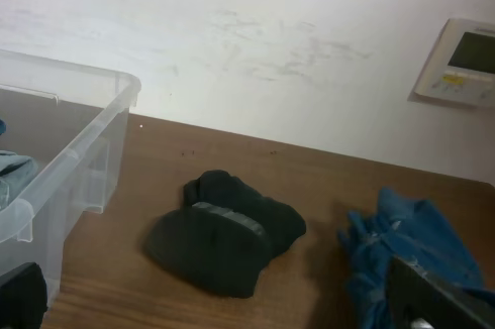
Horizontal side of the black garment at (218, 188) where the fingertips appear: left
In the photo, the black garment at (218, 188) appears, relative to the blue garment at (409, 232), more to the left.
